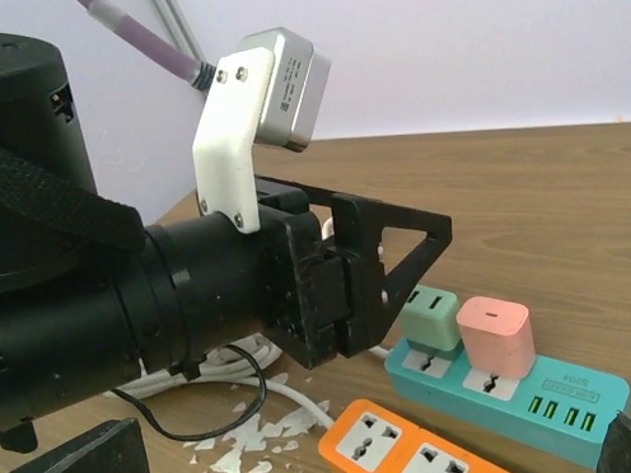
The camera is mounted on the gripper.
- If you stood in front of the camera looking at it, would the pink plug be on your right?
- no
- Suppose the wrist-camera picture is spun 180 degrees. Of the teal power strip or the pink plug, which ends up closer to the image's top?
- the teal power strip
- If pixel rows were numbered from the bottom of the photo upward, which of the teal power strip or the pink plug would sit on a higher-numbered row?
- the pink plug
